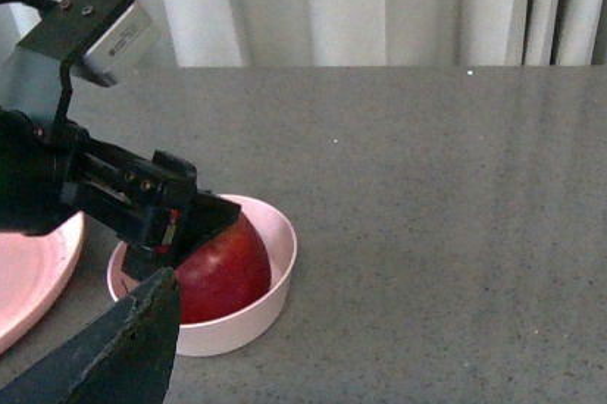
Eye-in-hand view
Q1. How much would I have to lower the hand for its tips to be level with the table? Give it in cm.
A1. The drop is 23.0 cm.

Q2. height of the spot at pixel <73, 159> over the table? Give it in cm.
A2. Its height is 14.5 cm.

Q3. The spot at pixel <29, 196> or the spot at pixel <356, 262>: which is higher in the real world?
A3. It's the spot at pixel <29, 196>.

